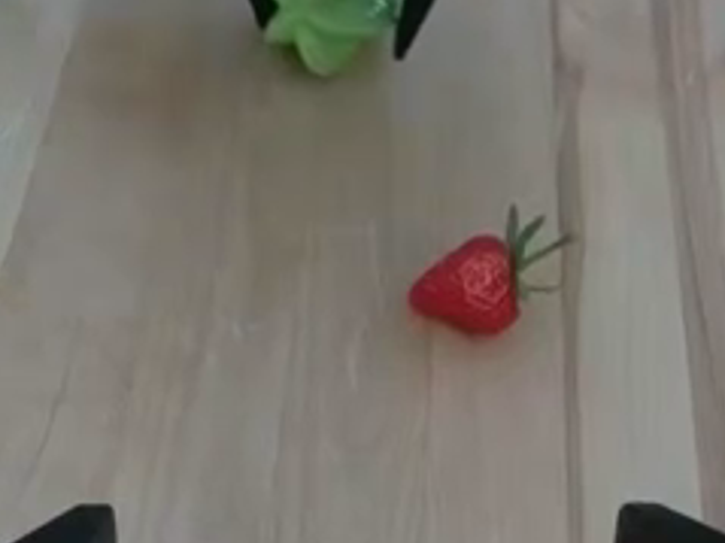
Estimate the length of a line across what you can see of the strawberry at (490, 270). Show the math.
Physical size ≈ 2.4 cm
Edge pixels: (465, 243), (516, 299)
Size in pixels = √((516 - 465)² + (299 - 243)²) = 76 px
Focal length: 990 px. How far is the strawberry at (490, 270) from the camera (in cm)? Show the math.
Depth = focal length × physical size / size in pixels = 990 × 2.4 / 76 = 31.3 cm
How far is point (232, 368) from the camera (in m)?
0.307
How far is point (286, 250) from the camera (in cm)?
33.2
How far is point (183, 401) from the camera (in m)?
0.298
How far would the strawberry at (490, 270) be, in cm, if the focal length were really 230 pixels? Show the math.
Depth = focal length × physical size / size in pixels = 230 × 2.4 / 76 = 7.3 cm
